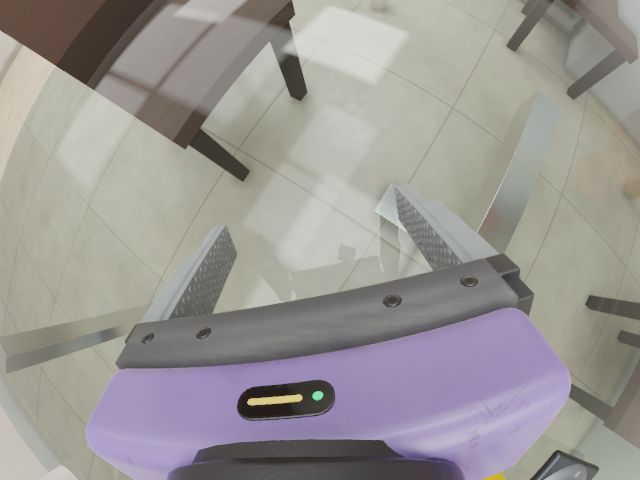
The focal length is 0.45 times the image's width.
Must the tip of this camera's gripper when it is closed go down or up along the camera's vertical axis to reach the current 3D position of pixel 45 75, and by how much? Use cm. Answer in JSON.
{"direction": "up", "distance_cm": 125.1}

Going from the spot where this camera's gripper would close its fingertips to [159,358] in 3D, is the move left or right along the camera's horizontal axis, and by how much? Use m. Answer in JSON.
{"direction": "left", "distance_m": 0.038}

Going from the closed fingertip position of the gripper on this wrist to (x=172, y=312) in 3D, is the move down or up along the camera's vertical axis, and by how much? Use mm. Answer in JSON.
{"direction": "down", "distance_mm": 41}

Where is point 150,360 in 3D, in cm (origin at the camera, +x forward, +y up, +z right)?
(6.4, -3.3, -4.6)

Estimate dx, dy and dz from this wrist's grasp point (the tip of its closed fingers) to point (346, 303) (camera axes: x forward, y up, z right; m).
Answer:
(-0.114, -0.028, 0.012)

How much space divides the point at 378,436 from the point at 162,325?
7.1cm

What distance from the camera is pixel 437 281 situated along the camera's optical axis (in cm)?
7.0

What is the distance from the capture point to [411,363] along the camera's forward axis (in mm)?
49

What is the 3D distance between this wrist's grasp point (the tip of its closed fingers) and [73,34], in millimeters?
837

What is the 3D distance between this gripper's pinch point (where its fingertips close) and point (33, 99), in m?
2.643

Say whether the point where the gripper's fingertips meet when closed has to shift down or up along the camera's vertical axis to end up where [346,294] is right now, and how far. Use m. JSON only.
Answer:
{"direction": "down", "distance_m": 0.026}

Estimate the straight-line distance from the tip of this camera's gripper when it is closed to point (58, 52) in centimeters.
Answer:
83.2

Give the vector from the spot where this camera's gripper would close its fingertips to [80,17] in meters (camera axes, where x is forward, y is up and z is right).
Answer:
(0.207, 0.550, -0.600)

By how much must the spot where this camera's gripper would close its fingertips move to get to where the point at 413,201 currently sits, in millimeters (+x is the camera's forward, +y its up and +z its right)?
(-38, 9, 55)

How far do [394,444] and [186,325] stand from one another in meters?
0.065

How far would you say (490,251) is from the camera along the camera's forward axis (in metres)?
0.092

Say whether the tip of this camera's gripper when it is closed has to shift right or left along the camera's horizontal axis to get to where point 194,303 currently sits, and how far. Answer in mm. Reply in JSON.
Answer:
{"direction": "left", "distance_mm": 53}

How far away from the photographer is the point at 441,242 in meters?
0.109

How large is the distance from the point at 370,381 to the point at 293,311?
30 millimetres

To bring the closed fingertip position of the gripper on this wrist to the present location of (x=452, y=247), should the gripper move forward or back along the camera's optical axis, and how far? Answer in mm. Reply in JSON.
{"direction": "back", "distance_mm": 84}
